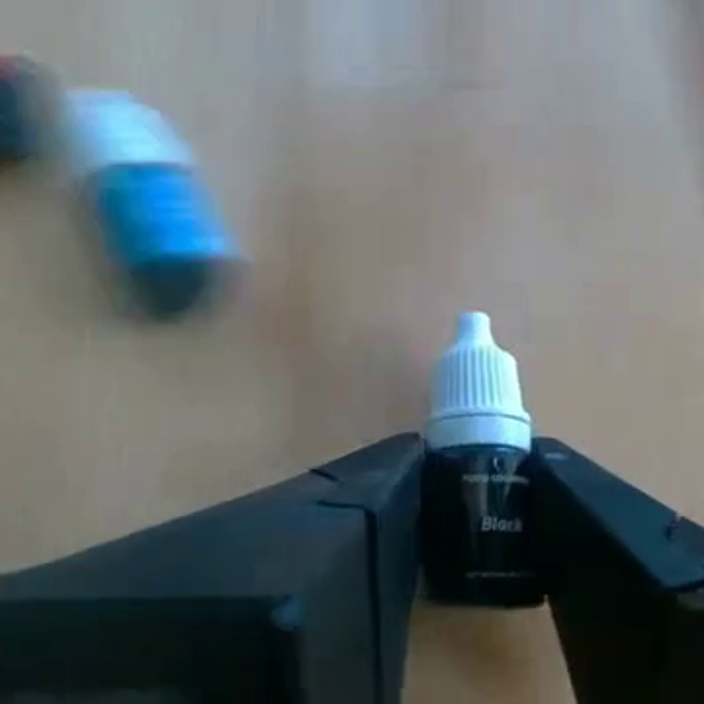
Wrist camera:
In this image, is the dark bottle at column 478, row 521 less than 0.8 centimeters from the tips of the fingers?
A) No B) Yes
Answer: A
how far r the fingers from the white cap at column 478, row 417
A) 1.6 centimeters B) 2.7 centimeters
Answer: A
